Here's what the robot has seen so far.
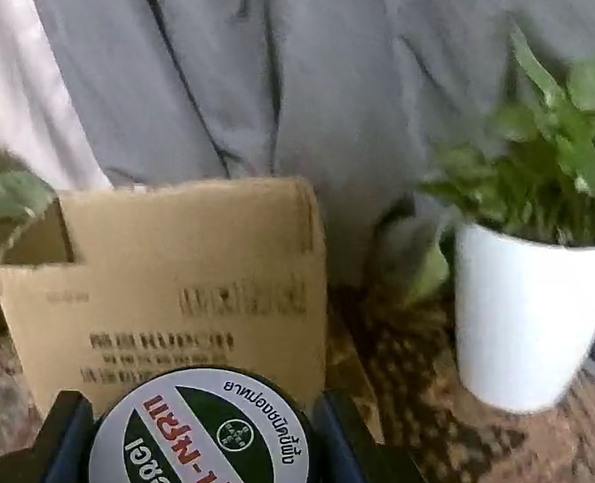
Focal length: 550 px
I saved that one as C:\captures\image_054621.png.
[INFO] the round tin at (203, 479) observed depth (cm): 9.5
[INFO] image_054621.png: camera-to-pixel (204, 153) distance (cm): 48.2
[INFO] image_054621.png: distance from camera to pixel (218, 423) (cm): 10.3
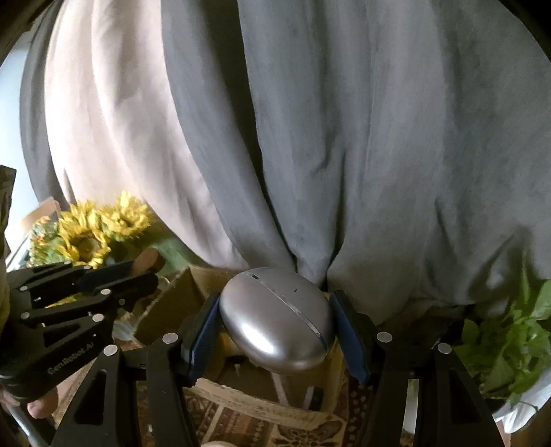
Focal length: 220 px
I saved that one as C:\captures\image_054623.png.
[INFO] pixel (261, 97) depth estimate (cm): 18.1
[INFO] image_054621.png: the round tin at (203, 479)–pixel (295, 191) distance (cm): 38.3
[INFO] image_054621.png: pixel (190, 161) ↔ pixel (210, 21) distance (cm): 12.7
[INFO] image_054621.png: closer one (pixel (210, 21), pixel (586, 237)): pixel (586, 237)
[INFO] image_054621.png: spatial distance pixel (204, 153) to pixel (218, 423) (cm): 40.2
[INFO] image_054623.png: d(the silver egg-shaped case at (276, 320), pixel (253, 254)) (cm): 20.1
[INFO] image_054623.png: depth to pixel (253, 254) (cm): 28.3
